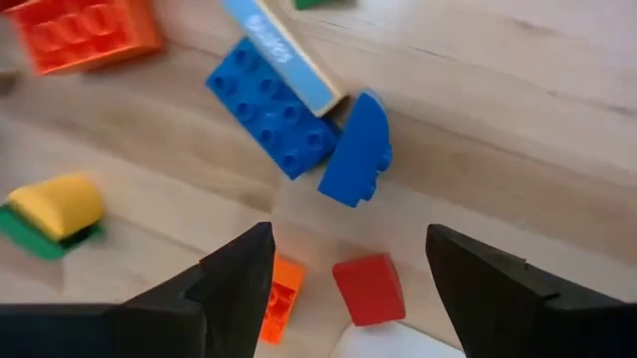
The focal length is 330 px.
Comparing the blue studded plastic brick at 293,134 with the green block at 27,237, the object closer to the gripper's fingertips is the blue studded plastic brick.
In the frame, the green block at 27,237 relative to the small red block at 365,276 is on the left.
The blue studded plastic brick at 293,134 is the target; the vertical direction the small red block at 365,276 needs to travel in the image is up.
